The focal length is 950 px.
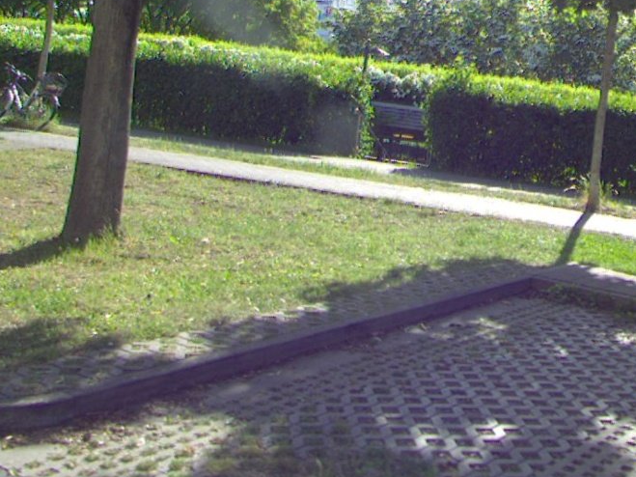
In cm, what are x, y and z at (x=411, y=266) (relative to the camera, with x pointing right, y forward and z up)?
(80, 812, -22)

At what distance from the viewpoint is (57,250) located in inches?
303

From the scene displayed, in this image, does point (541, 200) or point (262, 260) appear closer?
point (262, 260)

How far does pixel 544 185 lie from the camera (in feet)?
53.3

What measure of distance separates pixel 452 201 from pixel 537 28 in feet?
74.6

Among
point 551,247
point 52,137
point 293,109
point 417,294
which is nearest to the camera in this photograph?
point 417,294

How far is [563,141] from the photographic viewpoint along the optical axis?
16.6 metres

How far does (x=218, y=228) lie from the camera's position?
932 centimetres

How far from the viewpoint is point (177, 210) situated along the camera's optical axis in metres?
10.4

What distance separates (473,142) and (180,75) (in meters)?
6.61

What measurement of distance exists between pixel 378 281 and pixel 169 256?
67.7 inches

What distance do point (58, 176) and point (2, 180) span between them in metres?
0.74

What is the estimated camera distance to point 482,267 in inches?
331

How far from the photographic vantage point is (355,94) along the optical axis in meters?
19.7

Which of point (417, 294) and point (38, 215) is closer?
point (417, 294)

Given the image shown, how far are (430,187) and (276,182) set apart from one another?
235 centimetres

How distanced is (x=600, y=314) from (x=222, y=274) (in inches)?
115

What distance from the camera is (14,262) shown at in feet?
24.0

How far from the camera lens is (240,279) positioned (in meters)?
7.22

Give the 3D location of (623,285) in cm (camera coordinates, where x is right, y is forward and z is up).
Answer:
(259, 789, -40)

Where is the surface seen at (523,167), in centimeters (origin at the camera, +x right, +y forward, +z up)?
(374, 1695, 123)

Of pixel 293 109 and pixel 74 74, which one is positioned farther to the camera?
pixel 74 74

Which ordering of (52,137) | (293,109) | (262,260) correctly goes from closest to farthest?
(262,260)
(52,137)
(293,109)
